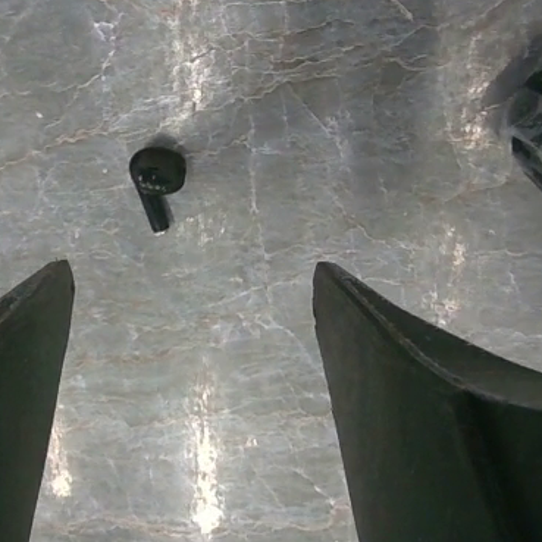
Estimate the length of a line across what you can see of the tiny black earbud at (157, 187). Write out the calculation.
Actual size ≈ 1.5 cm
Edge pixels: (140, 195), (185, 177)
Size in the image = sqrt((185 - 140)^2 + (195 - 177)^2) = 48 px
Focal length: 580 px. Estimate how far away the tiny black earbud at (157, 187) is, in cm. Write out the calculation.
Distance from the camera = focal length * actual size / size in the image = 580 * 1.5 / 48 = 18.1 cm
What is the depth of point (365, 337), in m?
0.102
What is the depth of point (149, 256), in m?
0.206
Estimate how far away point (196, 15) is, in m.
0.170
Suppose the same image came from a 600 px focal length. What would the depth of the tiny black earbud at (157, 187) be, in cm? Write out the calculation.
Distance from the camera = focal length * actual size / size in the image = 600 * 1.5 / 48 = 18.8 cm
